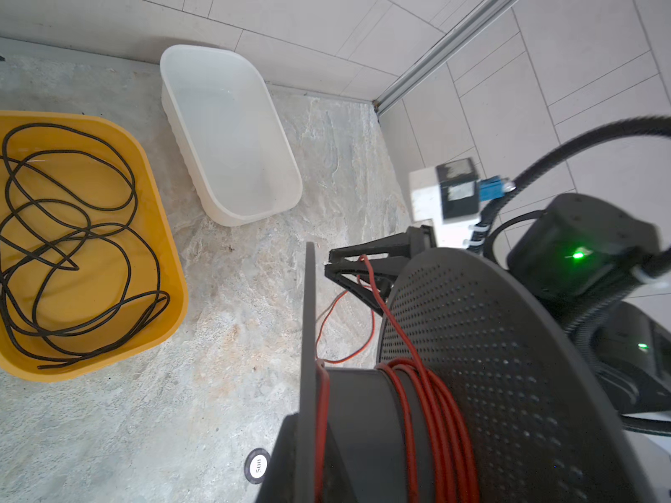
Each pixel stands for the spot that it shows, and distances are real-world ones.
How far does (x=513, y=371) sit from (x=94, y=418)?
38.5cm

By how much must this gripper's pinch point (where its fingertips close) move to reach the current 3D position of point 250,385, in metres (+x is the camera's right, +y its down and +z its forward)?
(-0.112, 0.128, 0.298)

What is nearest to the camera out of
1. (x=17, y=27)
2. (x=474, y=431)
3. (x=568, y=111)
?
(x=474, y=431)

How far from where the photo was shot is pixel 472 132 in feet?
2.377

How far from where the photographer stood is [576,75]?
1.972 feet

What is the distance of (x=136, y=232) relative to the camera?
1.078 ft

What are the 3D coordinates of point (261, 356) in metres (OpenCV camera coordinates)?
(-0.115, 0.150, 0.410)

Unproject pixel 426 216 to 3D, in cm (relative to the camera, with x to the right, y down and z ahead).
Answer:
(6.7, -2.4, 22.6)

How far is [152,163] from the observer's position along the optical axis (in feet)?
1.224

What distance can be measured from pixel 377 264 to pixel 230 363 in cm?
25.5

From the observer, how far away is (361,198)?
2.184 ft

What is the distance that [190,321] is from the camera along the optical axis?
355 mm

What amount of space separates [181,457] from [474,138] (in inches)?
31.97

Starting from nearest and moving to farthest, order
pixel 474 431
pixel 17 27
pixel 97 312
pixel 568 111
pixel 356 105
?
1. pixel 474 431
2. pixel 97 312
3. pixel 17 27
4. pixel 568 111
5. pixel 356 105

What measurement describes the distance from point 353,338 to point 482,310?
18.12 inches

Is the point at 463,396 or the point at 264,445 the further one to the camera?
the point at 264,445

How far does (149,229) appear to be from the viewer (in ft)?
1.097

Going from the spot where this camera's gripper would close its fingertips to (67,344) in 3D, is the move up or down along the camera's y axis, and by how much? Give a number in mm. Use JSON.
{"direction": "down", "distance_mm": 36}

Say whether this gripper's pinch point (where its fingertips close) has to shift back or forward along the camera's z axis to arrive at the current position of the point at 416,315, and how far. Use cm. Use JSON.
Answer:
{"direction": "forward", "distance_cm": 6.4}

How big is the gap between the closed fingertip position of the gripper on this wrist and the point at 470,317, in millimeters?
74

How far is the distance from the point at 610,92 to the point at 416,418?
717 millimetres

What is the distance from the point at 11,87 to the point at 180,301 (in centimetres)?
30.5

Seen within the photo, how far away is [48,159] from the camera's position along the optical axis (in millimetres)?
288

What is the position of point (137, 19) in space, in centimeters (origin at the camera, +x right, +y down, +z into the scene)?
(-27.2, -29.6, 36.8)

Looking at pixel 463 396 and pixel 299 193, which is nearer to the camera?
pixel 463 396

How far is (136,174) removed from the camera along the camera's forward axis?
1.080 feet

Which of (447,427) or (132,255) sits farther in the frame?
(132,255)
